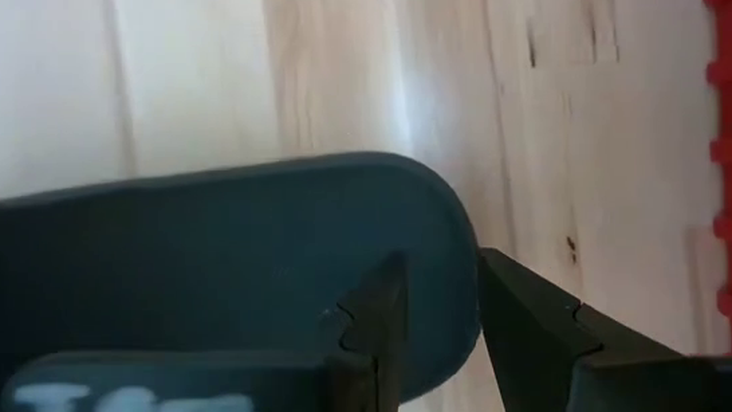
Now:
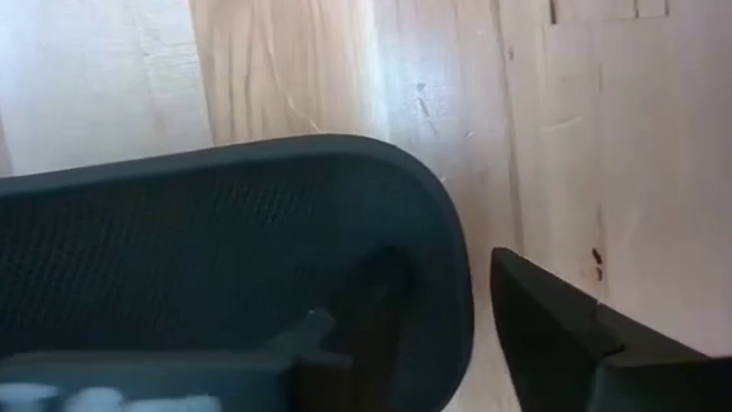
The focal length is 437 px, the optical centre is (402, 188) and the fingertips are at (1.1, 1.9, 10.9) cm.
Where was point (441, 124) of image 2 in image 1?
[450, 139]
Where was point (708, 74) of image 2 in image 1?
[650, 105]
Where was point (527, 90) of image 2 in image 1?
[515, 115]
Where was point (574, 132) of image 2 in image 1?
[551, 147]
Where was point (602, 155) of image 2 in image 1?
[573, 165]
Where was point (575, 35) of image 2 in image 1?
[550, 76]
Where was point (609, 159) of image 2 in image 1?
[578, 169]
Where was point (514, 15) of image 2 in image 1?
[504, 60]
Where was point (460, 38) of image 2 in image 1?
[463, 77]
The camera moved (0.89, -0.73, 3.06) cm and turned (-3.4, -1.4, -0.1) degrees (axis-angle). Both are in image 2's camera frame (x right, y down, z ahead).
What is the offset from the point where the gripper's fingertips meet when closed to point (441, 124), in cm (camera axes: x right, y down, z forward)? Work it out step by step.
Same point in image 1: (450, 139)
Lens distortion: small
Corrected for the turn = (450, 139) rotated by (3.4, 1.4, 0.1) degrees = (461, 112)
Shift in x = 461 - 441 = 20 px
Pixels from centre = 461 - 402 = 59 px
Depth = (focal length · move right - pixels from centre · move ahead) / shift = (437 · 0.89 - 59 · 3.06) / 20 = (388.93 - 180.54) / 20 = 208.39 / 20 = 10.4 cm
Right of the camera = (x - centre x) · depth / focal length = (441 - 402) · 10.4 / 437 = 0.9 cm
Down from the camera = (y - centre y) · depth / focal length = (124 - 188) · 10.4 / 437 = -1.5 cm
Offset = (right, down, depth) - fingertips = (0.9, -1.5, 10.4) - (1.1, 1.9, 10.9) = (-0.2, -3.4, -0.5) cm
Between the fingers? no
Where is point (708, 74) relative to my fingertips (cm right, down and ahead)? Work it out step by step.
Same point in image 1: (650, 105)
Lens distortion: small
Corrected for the turn = (650, 105) rotated by (3.4, 1.4, 0.1) degrees = (668, 77)
Shift in x = 668 - 708 = -40 px
Pixels from centre = 668 - 402 = 266 px
Depth = (focal length · move right - pixels from centre · move ahead) / shift = (437 · 0.89 - 266 · 3.06) / (-40) = (388.93 - 813.96) / (-40) = -425.03 / (-40) = 10.6 cm
Right of the camera = (x - centre x) · depth / focal length = (708 - 402) · 10.6 / 437 = 7.4 cm
Down from the camera = (y - centre y) · depth / focal length = (74 - 188) · 10.6 / 437 = -2.8 cm
Offset = (right, down, depth) - fingertips = (7.4, -2.8, 10.6) - (1.1, 1.9, 10.9) = (6.3, -4.7, -0.3) cm
Between the fingers? no
